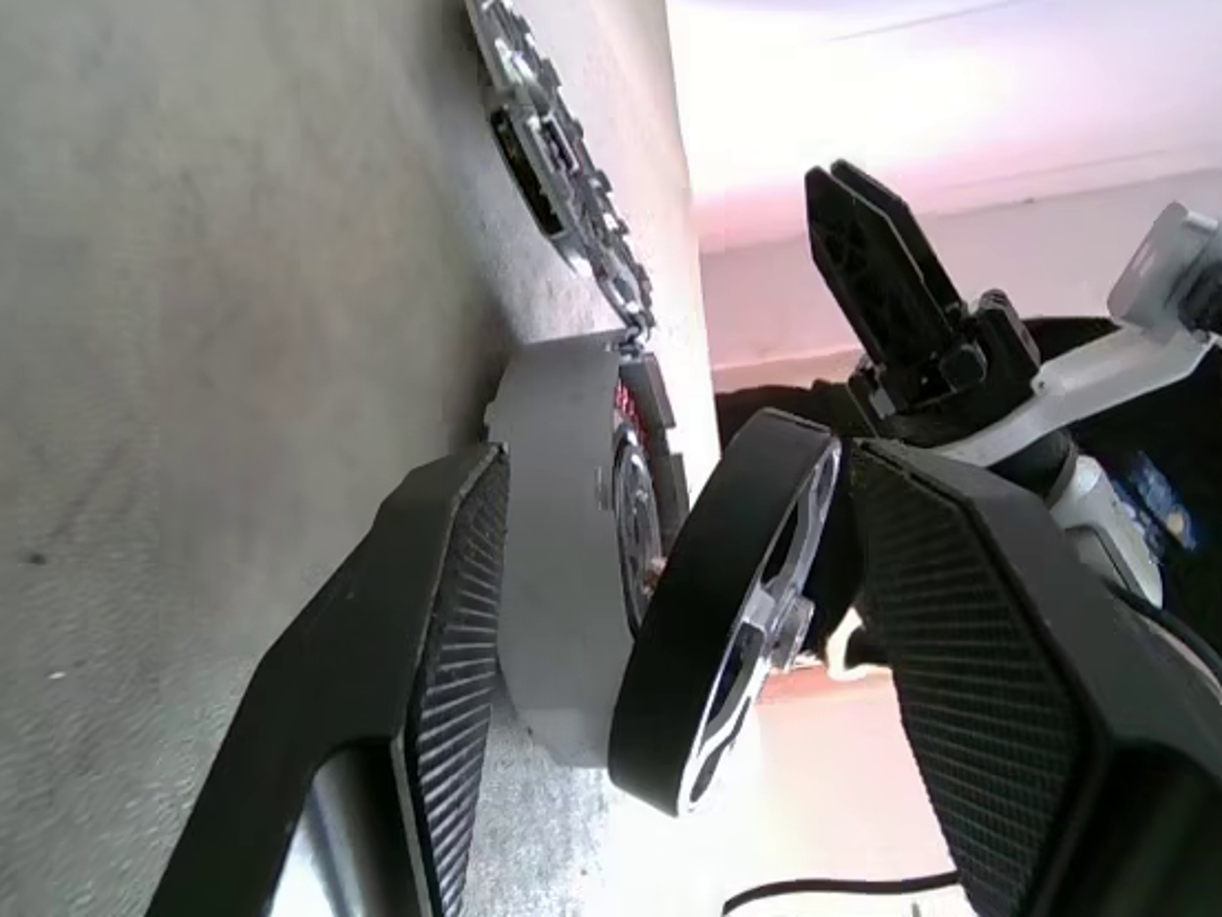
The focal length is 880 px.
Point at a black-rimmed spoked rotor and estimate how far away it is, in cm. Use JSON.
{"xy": [734, 622], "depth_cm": 14.7}
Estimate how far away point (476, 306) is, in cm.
18.8
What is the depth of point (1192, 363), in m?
0.285
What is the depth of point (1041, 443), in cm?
31.3
